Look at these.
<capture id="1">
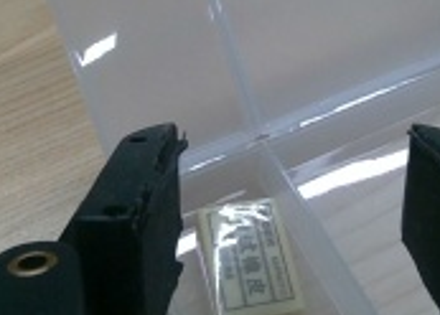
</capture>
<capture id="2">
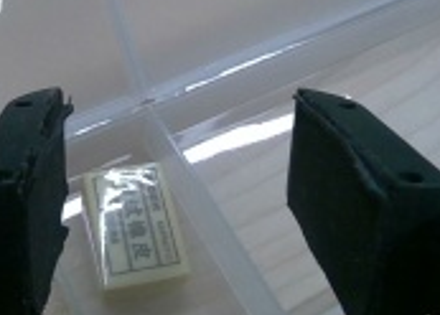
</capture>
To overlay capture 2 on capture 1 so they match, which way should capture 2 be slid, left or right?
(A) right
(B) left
(A) right
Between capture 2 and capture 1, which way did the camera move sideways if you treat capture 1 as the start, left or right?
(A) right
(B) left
(A) right
